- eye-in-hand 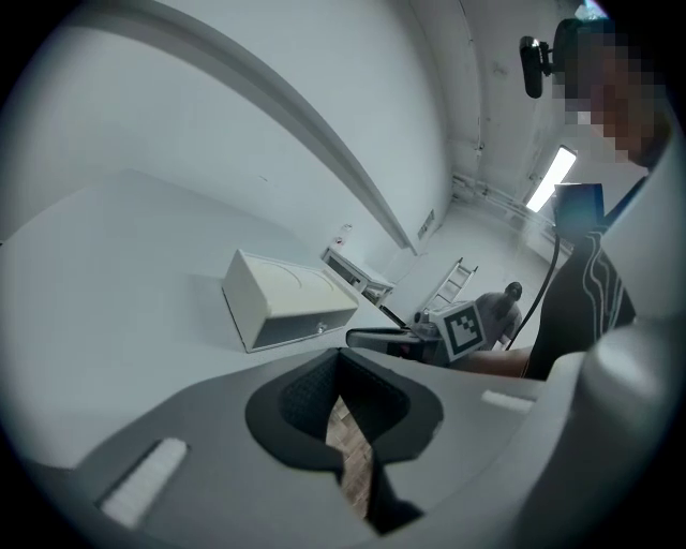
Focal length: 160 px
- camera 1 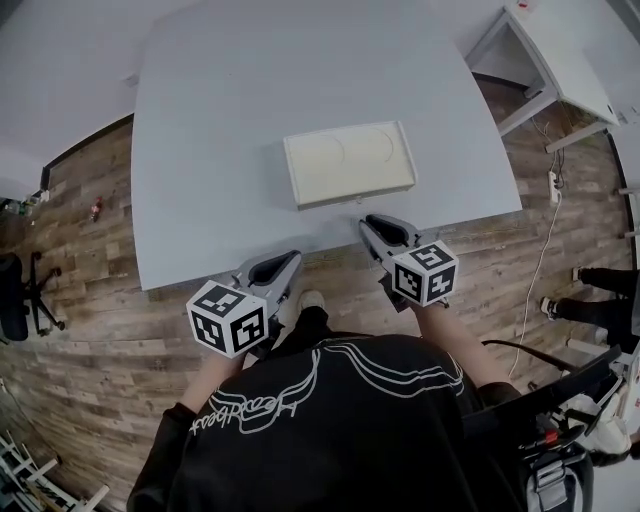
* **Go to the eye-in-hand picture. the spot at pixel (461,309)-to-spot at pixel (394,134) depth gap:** 920 millimetres.
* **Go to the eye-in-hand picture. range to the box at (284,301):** 213 millimetres.
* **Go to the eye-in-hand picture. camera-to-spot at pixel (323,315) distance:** 265 millimetres.
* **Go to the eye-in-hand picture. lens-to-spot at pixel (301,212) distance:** 1199 millimetres.
